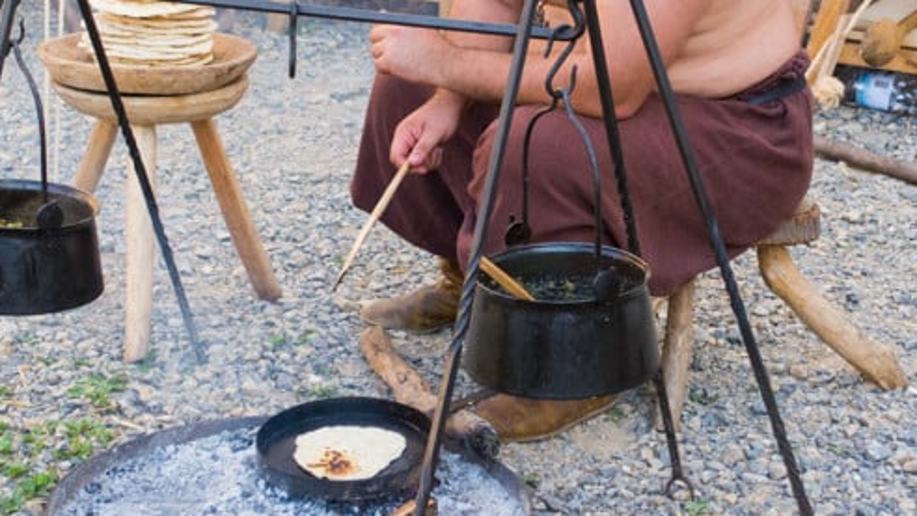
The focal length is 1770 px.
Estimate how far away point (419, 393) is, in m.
3.740
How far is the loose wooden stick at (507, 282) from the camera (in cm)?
273.6
